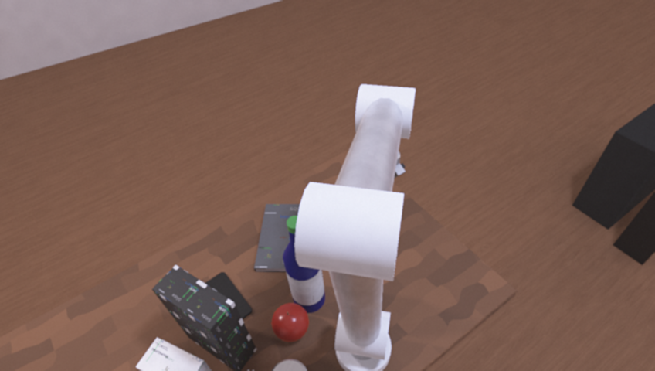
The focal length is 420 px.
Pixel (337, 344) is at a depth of 31.8 inches.
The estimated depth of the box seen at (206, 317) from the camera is 29.1 inches.
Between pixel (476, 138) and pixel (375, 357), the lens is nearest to pixel (375, 357).
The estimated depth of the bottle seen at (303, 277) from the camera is 33.5 inches.
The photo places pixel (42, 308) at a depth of 77.4 inches.
